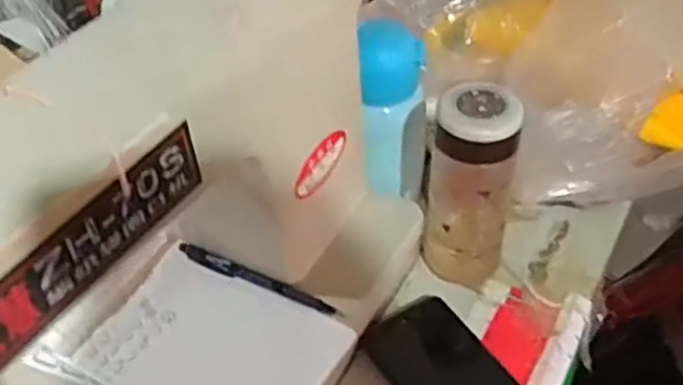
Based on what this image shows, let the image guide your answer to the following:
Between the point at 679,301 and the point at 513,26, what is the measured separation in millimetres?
569

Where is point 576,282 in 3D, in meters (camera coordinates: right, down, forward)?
(0.201, 0.077, 0.627)

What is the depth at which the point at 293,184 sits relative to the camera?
1.726 ft

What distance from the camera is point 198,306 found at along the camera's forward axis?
1.822 ft

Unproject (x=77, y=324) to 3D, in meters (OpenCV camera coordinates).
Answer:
(-0.189, 0.095, 0.538)

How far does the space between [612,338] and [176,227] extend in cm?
77.5

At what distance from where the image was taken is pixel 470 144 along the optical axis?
21.43 inches

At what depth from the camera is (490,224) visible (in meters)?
0.595

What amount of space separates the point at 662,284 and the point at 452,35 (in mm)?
593

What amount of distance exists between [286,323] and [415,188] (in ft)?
0.596

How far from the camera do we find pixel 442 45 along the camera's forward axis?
2.201 ft

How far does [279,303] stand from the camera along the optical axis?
0.556 m

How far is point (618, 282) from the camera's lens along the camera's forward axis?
109.3 cm

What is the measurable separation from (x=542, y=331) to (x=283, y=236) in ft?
0.737

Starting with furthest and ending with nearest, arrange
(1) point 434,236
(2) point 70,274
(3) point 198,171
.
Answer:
(1) point 434,236, (3) point 198,171, (2) point 70,274

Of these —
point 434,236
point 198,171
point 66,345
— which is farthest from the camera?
point 434,236

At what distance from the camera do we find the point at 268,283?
0.565m

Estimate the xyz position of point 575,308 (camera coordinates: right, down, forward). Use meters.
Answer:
(0.193, 0.095, 0.603)

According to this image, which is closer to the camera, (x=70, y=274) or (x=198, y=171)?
(x=70, y=274)

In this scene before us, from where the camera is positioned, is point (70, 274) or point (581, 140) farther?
point (581, 140)

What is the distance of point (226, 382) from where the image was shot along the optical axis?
20.14 inches

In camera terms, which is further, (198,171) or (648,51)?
(648,51)

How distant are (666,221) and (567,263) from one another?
47.5cm
